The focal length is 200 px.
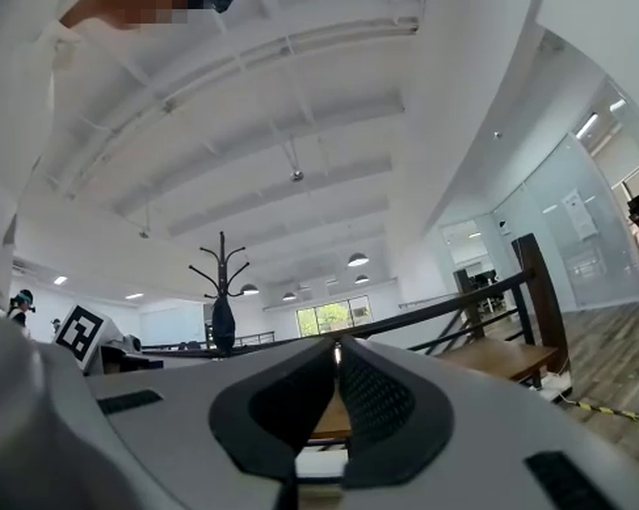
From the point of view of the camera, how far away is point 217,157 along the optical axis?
9.210 feet

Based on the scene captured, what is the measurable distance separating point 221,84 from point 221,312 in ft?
7.394

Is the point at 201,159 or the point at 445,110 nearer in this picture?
the point at 445,110

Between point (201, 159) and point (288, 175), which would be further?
point (288, 175)

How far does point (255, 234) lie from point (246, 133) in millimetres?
3122

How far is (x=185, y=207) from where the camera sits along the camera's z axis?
12.742 feet

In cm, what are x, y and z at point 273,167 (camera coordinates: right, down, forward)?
(-85.9, -158.0, 338.7)

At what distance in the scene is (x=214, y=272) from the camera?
598.6cm

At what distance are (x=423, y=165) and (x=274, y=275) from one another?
5.948m

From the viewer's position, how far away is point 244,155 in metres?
2.731

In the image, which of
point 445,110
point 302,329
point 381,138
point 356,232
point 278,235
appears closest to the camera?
point 445,110

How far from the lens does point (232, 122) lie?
2.360 metres

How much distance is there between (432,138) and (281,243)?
15.823 ft

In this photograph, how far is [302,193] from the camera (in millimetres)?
4038

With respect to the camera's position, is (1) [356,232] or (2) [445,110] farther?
(1) [356,232]

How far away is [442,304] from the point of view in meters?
1.159

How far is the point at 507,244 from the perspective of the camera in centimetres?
317.5

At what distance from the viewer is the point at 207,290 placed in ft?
19.118

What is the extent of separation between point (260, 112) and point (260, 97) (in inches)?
8.92

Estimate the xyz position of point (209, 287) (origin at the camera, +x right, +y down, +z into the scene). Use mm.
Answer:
(-3436, 1036, 5859)

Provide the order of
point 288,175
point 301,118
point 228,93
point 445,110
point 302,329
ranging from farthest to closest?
point 302,329 > point 288,175 > point 301,118 > point 228,93 > point 445,110

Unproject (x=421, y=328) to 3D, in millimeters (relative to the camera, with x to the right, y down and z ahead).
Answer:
(1471, 1103, 2582)

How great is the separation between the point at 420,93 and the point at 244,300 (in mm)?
7734
